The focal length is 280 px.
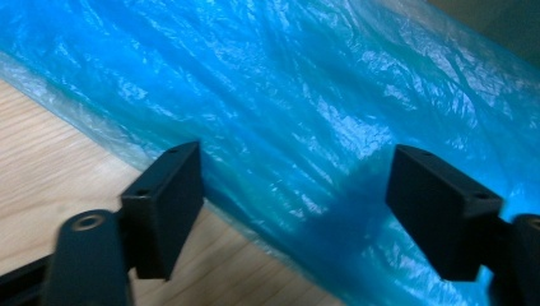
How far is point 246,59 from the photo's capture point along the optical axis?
11.4 centimetres

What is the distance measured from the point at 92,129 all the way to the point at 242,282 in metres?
0.081

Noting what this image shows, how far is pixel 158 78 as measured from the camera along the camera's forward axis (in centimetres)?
9.9

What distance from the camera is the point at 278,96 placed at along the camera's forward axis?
0.110 m

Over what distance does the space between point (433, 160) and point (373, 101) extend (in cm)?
4.0

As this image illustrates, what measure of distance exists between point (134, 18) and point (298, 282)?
0.393ft

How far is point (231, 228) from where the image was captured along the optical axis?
97 millimetres

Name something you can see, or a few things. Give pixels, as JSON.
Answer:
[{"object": "film", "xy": [306, 107]}]

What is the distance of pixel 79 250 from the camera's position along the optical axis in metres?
0.054

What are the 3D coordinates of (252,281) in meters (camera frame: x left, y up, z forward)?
(0.007, -0.049, 0.105)

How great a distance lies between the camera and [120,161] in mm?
97

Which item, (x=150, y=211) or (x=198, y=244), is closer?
(x=150, y=211)

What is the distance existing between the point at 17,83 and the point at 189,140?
3.08 inches

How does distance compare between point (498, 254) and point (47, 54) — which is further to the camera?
point (47, 54)

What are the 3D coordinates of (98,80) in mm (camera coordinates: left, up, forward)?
(59, 25, 94)

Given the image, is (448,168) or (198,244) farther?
(198,244)

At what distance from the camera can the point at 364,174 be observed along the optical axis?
10.2 cm

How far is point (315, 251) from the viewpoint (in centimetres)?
8.9
